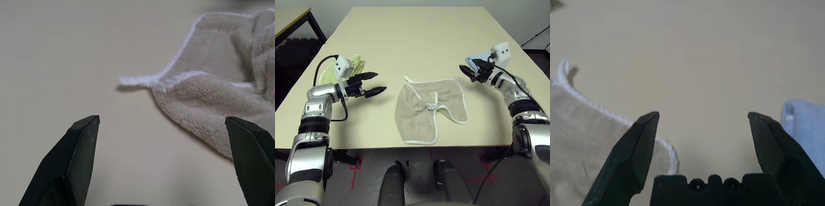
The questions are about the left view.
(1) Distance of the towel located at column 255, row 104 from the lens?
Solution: It's roughly 22.3 centimetres from the lens.
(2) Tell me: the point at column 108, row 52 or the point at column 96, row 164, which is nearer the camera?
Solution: The point at column 96, row 164 is closest.
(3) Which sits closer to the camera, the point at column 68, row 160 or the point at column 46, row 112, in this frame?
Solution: Pretty sure it's the point at column 68, row 160.
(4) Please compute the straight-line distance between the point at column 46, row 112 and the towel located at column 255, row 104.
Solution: ~22.6 centimetres
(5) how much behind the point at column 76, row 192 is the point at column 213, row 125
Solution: 14.1 centimetres behind.
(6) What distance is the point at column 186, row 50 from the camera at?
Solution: The depth is 32.9 centimetres.
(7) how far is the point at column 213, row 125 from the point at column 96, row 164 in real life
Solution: Just about 12.0 centimetres.
